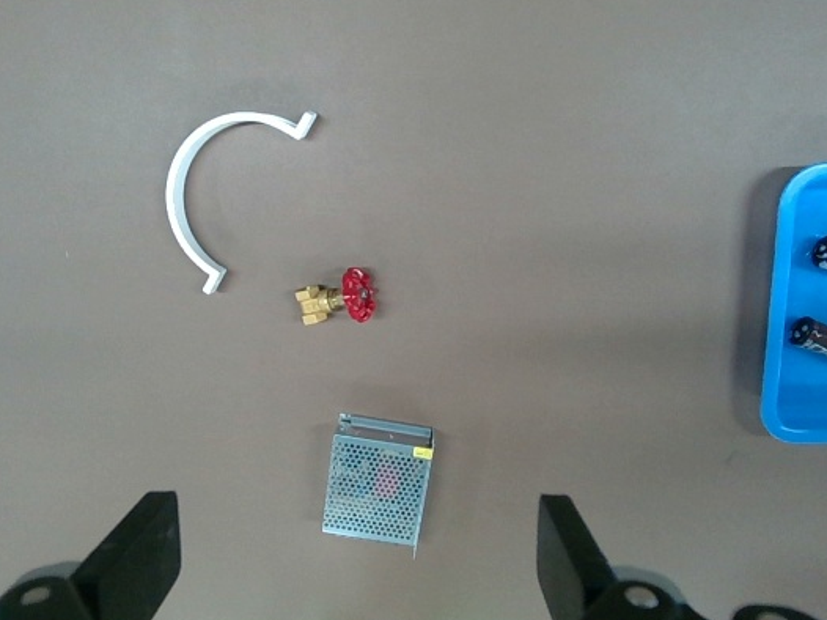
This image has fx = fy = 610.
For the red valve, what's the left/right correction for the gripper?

Left by 2.6 centimetres.

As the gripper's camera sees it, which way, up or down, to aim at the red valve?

Up.

